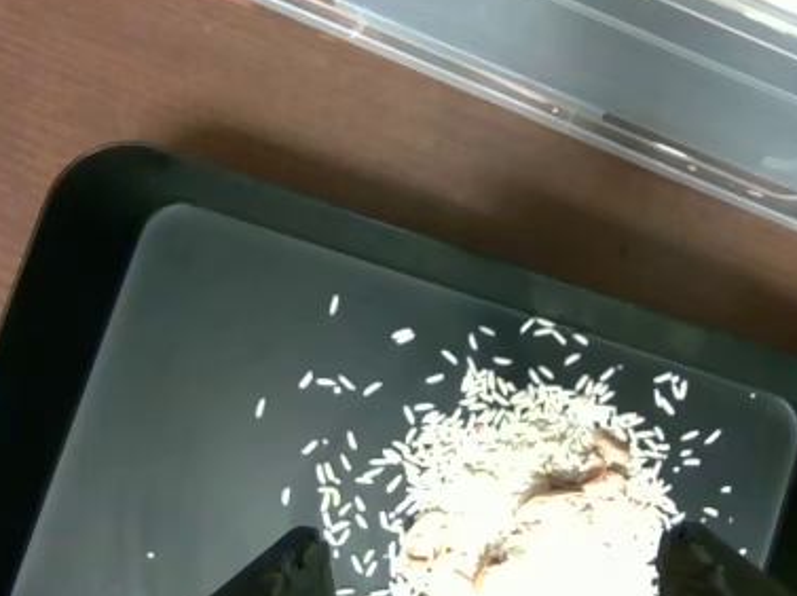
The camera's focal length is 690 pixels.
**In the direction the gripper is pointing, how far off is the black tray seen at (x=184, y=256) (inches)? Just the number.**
6.1

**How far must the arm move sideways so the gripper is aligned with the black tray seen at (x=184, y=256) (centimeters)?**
left 10.6

